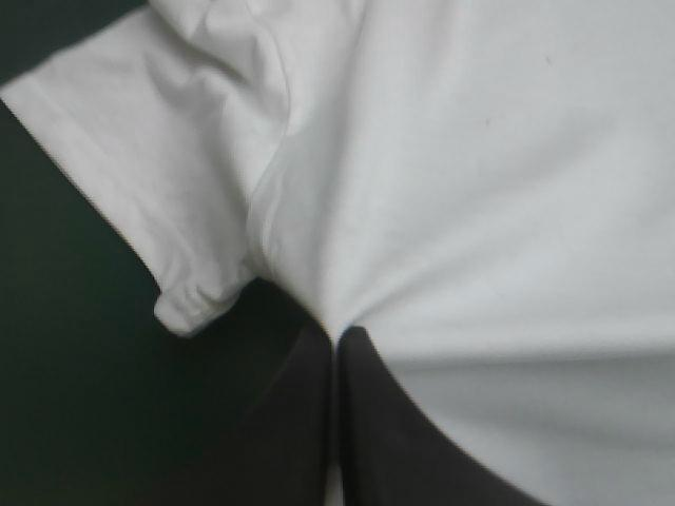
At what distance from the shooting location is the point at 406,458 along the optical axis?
69 millimetres

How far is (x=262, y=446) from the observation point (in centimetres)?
7.1

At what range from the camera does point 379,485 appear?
62mm

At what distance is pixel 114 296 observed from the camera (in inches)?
9.83

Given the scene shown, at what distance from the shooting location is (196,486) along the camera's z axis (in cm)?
6.1

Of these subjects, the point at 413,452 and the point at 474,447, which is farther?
the point at 474,447

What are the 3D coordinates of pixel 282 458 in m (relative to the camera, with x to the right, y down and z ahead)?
(-0.007, 0.030, 0.068)

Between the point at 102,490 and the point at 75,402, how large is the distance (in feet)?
0.13

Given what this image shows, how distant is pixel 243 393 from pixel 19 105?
188 millimetres

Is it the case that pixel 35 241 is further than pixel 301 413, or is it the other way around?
pixel 35 241

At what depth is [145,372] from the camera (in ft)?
0.78

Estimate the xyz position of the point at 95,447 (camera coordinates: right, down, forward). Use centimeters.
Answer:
(-10.2, 9.5, 22.7)

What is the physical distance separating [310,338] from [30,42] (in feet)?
0.89

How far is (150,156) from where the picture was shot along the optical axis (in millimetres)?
262

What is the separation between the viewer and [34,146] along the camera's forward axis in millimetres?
272

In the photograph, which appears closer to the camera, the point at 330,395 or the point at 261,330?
the point at 330,395

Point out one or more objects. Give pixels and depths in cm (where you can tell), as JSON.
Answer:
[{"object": "short sleeve", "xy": [158, 178], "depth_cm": 25.8}, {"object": "cloth", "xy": [463, 178]}]

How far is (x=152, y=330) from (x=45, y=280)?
0.06m
